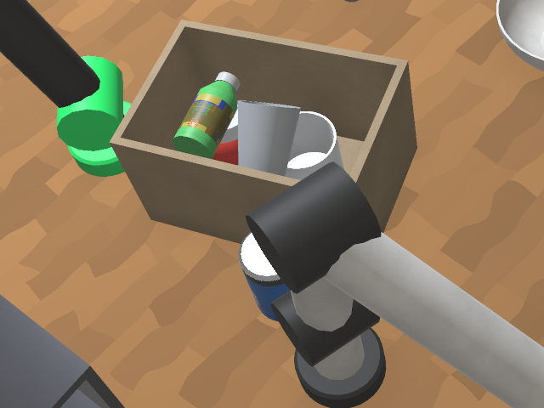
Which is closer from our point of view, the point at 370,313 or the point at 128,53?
the point at 370,313

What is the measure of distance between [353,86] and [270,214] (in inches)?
17.78

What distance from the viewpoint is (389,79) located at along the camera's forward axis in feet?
3.751

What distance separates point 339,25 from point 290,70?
9.02 inches

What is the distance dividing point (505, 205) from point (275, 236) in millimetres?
512

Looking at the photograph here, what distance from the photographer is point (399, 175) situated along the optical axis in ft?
3.940

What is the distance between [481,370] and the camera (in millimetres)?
816

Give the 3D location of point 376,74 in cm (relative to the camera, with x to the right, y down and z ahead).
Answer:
(12.3, -15.3, 114.5)

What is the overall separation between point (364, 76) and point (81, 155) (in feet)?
1.339

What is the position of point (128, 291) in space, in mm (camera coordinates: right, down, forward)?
(-180, 111, 1217)

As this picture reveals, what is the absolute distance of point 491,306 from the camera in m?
1.114

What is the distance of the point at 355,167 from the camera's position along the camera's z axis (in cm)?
104.8

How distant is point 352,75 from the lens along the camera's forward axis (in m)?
1.165

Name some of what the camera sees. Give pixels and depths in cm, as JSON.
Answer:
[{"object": "bottle", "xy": [208, 117], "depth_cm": 115.9}]

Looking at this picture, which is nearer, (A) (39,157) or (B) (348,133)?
(B) (348,133)

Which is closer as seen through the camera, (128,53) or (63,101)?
(63,101)

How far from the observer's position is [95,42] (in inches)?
58.09

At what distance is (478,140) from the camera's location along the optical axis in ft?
4.083
